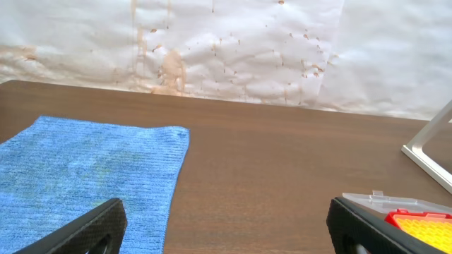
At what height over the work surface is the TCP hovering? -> 17.0 centimeters
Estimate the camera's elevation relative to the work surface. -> 25.0 centimeters
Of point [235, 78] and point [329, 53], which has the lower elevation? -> point [235, 78]
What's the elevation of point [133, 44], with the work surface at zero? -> 11.7 centimeters
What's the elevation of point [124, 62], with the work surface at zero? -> 7.1 centimeters
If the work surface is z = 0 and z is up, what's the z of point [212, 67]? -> 8.2 centimeters
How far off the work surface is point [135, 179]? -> 0.0 centimeters
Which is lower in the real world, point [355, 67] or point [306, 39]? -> point [355, 67]
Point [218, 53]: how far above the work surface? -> 11.8 centimeters
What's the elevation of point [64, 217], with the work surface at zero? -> 0.0 centimeters
